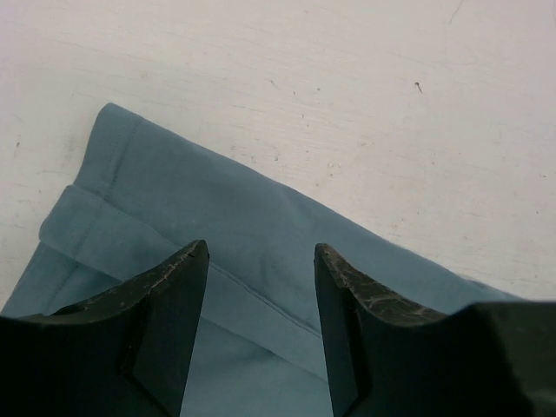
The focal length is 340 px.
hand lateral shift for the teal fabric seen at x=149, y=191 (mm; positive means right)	-77
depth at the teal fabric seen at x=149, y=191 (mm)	229
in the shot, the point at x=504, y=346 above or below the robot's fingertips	below
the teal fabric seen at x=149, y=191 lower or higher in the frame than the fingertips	higher
